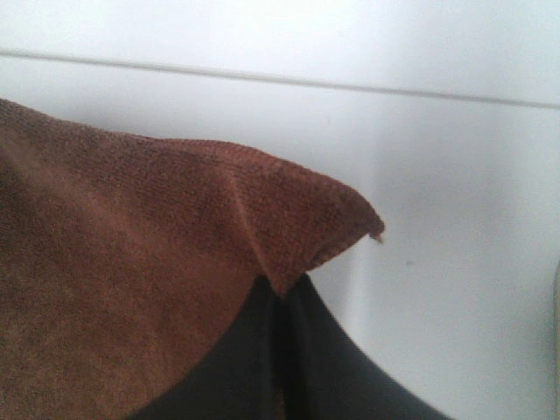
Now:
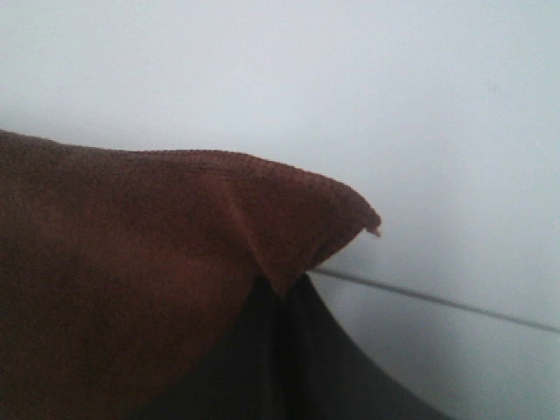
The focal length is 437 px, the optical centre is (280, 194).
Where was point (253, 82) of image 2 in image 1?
out of view
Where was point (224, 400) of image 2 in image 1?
on the gripper
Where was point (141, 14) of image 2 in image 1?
out of view
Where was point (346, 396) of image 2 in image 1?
on the gripper
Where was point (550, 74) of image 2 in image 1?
out of view
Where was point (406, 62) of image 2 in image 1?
out of view
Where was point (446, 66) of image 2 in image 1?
out of view
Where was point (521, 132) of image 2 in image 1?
out of view
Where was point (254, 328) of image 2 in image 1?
on the gripper
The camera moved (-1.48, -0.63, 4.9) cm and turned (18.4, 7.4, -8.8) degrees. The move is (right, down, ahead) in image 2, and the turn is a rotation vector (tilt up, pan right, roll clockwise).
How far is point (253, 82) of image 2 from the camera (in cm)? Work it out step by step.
Same point in image 1: out of view, so can't triangulate
Depth by eye ≈ 22.4 cm
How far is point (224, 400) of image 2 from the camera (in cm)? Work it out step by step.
Same point in image 1: it moves with the camera, so can't triangulate
Depth by eye ≈ 6.4 cm
